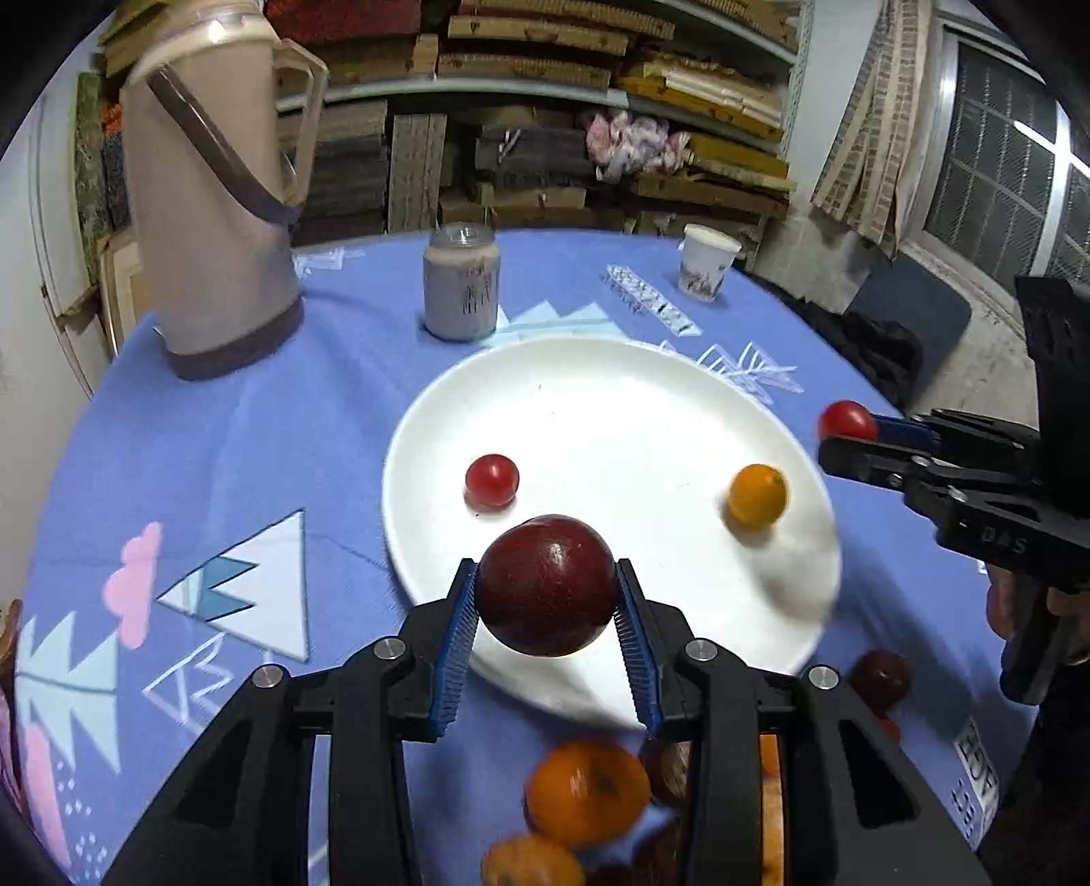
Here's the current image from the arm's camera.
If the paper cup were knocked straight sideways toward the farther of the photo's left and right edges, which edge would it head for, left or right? Left
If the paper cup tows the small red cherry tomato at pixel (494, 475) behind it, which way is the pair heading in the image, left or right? Right
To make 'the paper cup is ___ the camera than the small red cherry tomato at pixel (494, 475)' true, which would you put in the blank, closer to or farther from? Farther from
